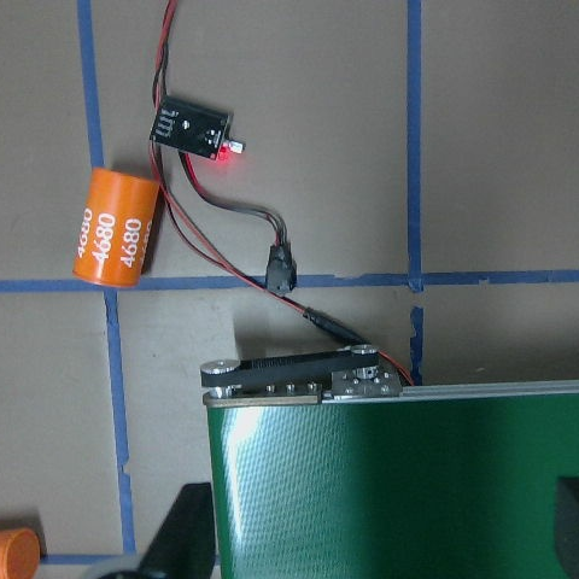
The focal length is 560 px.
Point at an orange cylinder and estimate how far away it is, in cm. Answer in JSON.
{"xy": [113, 234], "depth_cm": 40.2}
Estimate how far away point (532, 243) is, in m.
0.43
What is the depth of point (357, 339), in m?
0.44
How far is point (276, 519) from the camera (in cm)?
36.7
